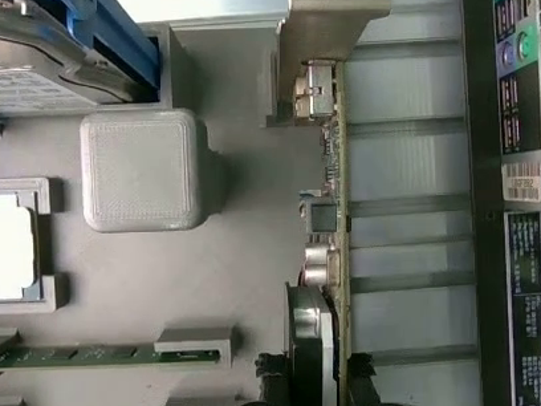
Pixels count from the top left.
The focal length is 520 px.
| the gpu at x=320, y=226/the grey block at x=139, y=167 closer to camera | grey block |
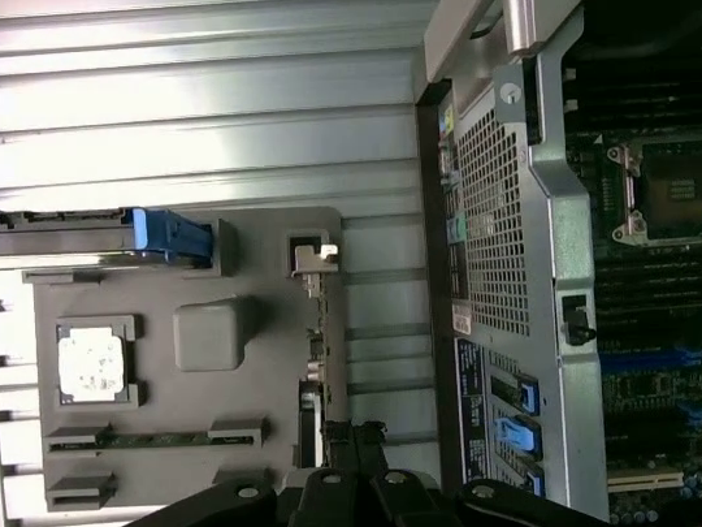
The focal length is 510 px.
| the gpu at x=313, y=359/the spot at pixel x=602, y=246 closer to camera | gpu at x=313, y=359 |
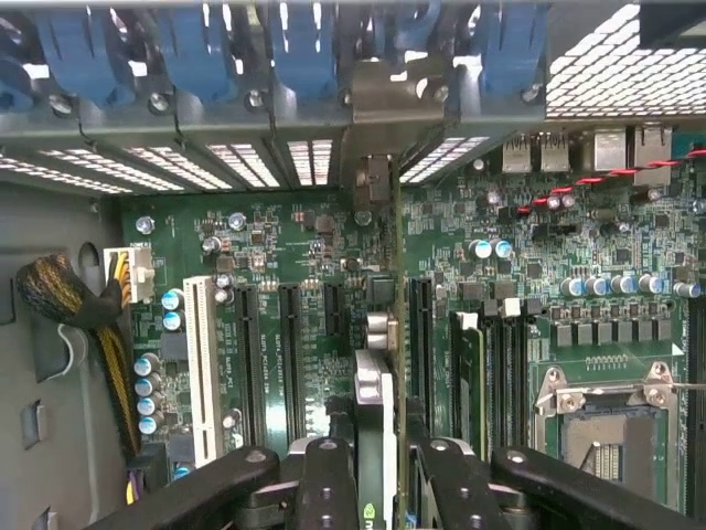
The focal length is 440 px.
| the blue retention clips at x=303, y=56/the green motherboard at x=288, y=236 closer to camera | blue retention clips |
